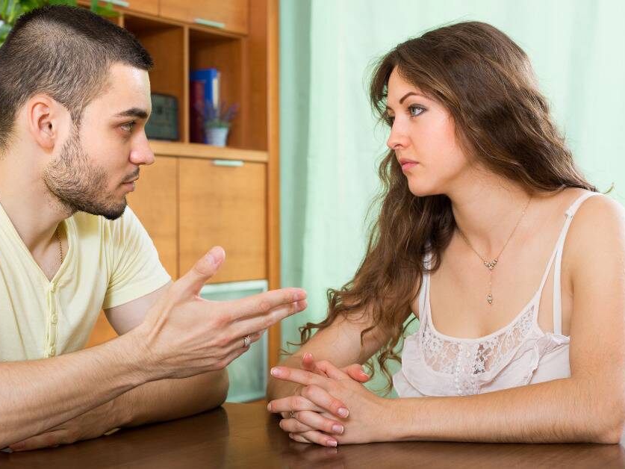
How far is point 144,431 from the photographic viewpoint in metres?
1.32

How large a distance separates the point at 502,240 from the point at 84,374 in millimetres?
912

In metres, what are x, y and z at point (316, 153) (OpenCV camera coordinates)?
(0.02, -0.36, 3.89)

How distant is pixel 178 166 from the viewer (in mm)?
3469

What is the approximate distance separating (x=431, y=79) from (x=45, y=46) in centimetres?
73

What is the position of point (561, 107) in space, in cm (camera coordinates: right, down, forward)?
(91, -46, 325)

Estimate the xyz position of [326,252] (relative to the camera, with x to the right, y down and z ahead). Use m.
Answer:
(0.06, 0.08, 3.87)

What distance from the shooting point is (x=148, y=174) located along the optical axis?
3.33m

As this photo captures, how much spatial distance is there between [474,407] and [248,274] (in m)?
2.59

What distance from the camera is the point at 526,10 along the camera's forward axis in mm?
3328

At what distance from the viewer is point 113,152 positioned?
150 cm

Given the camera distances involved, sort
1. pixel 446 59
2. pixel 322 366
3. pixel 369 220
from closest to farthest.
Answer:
pixel 322 366 → pixel 446 59 → pixel 369 220

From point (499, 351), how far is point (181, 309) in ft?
2.25

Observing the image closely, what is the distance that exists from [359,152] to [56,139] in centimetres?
240

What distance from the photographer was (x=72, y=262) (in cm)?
155

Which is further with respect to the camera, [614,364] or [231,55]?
[231,55]

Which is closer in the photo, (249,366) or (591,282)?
(591,282)

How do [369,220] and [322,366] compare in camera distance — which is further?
[369,220]

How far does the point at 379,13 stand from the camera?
12.1ft

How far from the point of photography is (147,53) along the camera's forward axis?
160 cm

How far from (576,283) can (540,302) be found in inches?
4.4

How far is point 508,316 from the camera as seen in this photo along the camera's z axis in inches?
65.7

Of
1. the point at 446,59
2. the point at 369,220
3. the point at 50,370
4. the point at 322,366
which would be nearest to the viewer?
the point at 50,370
